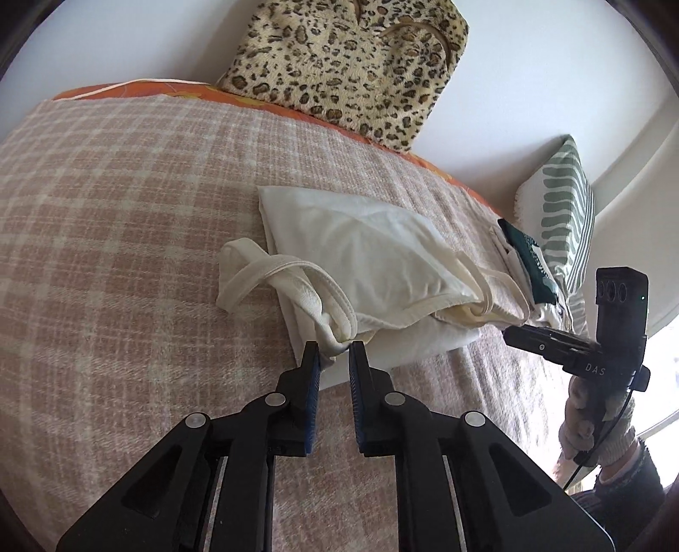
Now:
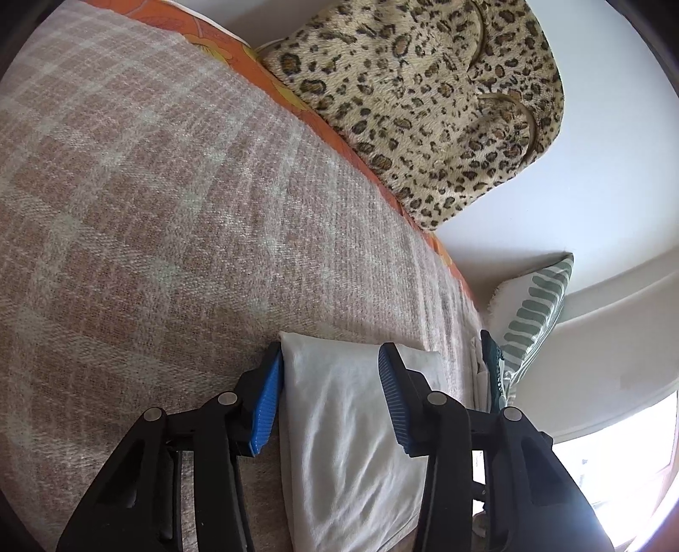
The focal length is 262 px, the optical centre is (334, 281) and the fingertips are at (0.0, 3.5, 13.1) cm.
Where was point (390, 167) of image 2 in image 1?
[341, 114]
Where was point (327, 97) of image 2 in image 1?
[273, 90]
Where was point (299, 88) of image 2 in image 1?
[252, 93]
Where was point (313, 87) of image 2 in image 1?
[261, 89]
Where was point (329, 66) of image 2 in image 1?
[263, 72]
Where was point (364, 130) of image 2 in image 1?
[308, 99]
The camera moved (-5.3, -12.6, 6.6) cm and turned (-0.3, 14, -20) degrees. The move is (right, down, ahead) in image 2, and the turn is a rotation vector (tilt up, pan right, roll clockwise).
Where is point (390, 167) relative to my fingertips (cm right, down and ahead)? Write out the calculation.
Same point in image 1: (341, 114)
Lens distortion: too large to triangulate
Estimated depth ~ 30.3 cm
Right of the camera ~ 7.1 cm
Down from the camera ~ -14.5 cm
From the fingertips = (right, down, depth) - fingertips = (7.1, -14.5, 30.3) - (0.0, 3.5, 13.1) = (7.1, -18.0, 17.2) cm
If I closed now, would that point be between the fingertips? no
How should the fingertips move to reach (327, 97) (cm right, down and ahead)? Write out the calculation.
Same point in image 1: (273, 90)
Lens distortion: too large to triangulate
Estimated depth ~ 22.7 cm
Right of the camera ~ -0.8 cm
Down from the camera ~ -19.6 cm
From the fingertips = (right, down, depth) - fingertips = (-0.8, -19.6, 22.7) - (0.0, 3.5, 13.1) = (-0.8, -23.1, 9.6) cm
If I closed now, would that point be between the fingertips? no
